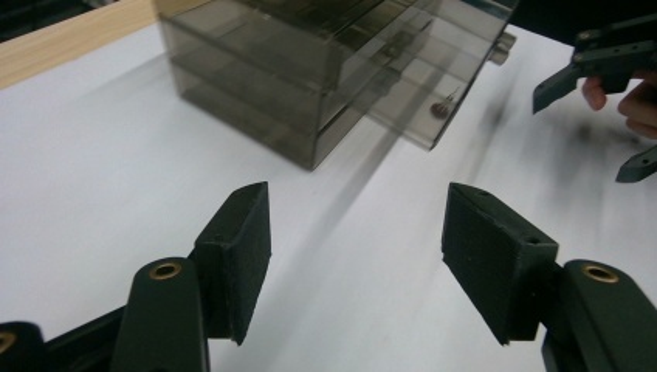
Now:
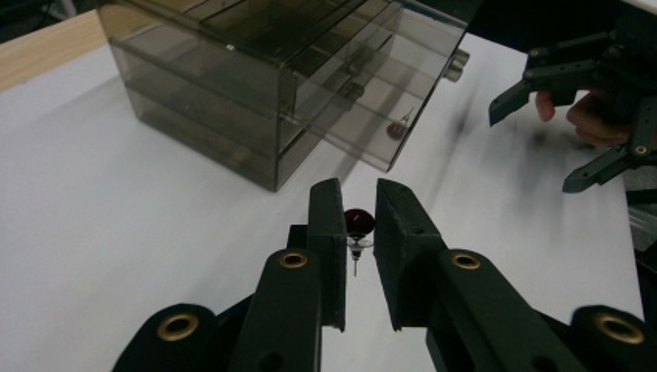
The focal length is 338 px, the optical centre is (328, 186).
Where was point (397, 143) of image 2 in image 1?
[442, 122]
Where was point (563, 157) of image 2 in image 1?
[604, 150]
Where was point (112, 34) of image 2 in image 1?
[163, 9]
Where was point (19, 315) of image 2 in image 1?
[73, 271]
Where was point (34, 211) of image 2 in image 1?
[85, 178]
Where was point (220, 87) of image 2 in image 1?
[265, 62]
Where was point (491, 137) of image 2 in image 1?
[532, 128]
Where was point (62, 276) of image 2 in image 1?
[110, 239]
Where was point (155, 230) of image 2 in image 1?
[195, 201]
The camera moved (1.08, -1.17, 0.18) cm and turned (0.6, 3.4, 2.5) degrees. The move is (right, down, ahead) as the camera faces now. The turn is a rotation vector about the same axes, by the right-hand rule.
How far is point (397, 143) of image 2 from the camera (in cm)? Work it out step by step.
Match in image 1: (442, 122)
Lens distortion: small
Corrected for the turn = (442, 122) rotated by (-0.6, -3.4, -2.5) degrees = (417, 122)
Parallax in y = 122 - 143 = -21 px
Pixels from centre = 122 - 186 = -64 px
Depth = (focal length * move down - pixels from centre * move ahead) / parallax = (338 * (-1.17) - (-64) * 0.18) / (-21) = (-395.46 - (-11.52)) / (-21) = -383.94 / (-21) = 18.3 cm
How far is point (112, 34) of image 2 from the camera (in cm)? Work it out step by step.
Match in image 1: (163, 9)
Lens distortion: small
Corrected for the turn = (163, 9) rotated by (-0.6, -3.4, -2.5) degrees = (131, 16)
Parallax in x = 131 - 112 = 19 px
Pixels from centre = 131 - 328 = -197 px
Depth = (focal length * move right - pixels from centre * move ahead) / parallax = (338 * 1.08 - (-197) * 0.18) / 19 = (365.04 - (-35.46)) / 19 = 400.5 / 19 = 21.1 cm
